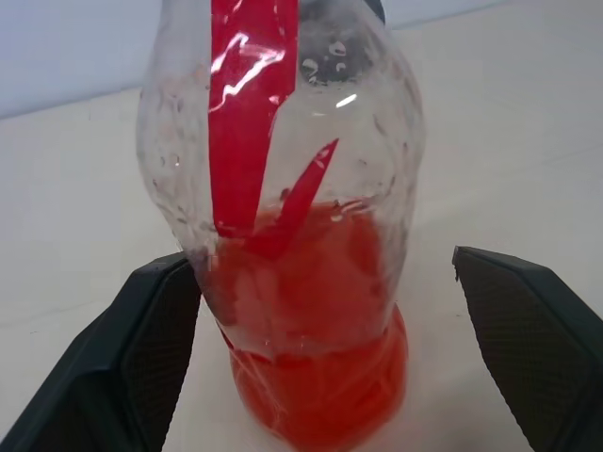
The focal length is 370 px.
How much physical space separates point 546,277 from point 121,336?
8.0 cm

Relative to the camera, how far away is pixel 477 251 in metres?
0.094

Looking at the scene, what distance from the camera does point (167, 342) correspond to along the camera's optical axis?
7.2 cm

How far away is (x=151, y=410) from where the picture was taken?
66 millimetres

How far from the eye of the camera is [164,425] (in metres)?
0.071

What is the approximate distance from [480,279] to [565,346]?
29mm

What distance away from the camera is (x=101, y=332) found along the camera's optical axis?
62 millimetres

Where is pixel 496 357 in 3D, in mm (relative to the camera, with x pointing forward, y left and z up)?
(81, -43, -29)

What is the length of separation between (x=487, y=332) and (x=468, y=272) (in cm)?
1.6

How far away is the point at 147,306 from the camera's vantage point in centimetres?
6.6

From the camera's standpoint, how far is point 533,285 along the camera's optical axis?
2.80 inches

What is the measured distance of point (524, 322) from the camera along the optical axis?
0.071 metres

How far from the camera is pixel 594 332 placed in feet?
0.199

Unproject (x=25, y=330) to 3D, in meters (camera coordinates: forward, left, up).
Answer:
(0.168, 0.127, -0.047)

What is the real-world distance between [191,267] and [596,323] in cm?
8.0

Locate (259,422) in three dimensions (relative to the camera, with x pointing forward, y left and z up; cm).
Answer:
(10.1, 1.1, -5.4)
